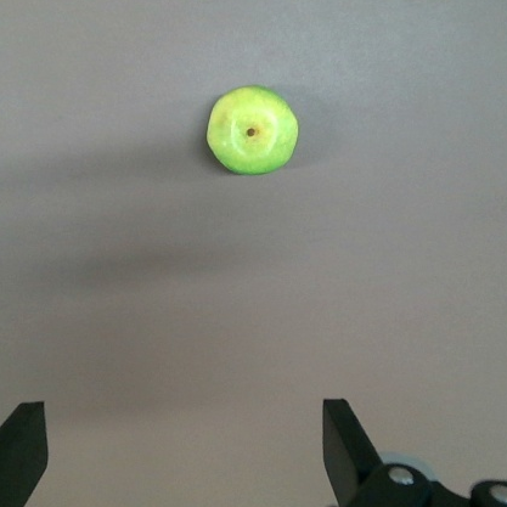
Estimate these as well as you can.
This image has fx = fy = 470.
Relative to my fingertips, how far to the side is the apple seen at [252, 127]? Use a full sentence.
Relative to the jaws, the side-to-side position of the apple seen at [252, 127] is 4.4 cm right.
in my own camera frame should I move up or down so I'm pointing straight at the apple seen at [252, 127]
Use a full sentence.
In the wrist camera image, pointing straight at the apple seen at [252, 127] requires the gripper to move up.
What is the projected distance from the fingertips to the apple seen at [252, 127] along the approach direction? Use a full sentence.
In the pointing direction, the distance still to close between the jaws and the apple seen at [252, 127] is 25.1 cm.
